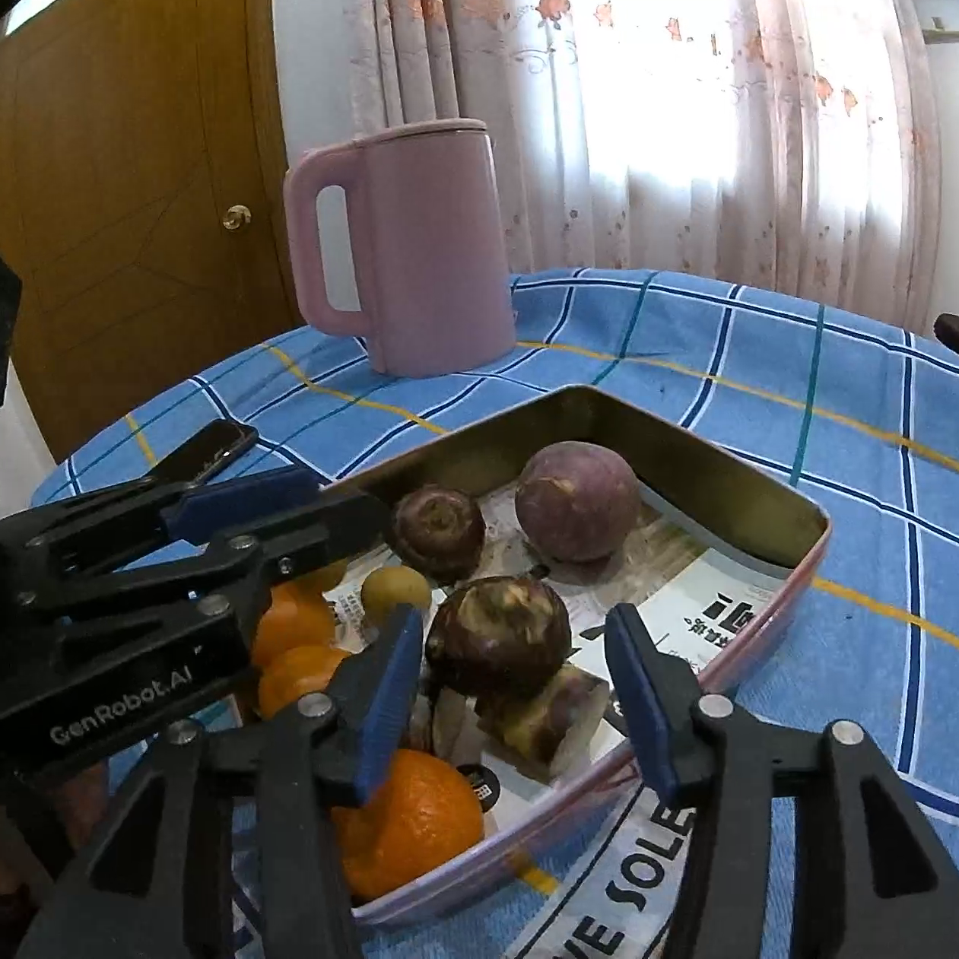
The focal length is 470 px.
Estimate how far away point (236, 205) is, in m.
0.73
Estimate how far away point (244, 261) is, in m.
0.81
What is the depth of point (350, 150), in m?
0.27
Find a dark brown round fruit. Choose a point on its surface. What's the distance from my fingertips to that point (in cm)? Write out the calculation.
Where the fingertips would meet: pixel (514, 622), depth ≈ 12.9 cm
Dark brown round fruit: pixel (498, 637), depth ≈ 10.7 cm
Ahead = object depth − fingertip depth = 10.7 − 12.9 = -2.2 cm
Right of the fingertips ≈ -0.4 cm
Down from the fingertips ≈ -0.2 cm
Total distance = √(ahead² + right² + down²) = √((-2.2)² + (-0.4)² + (-0.2)²) = 2.2 cm
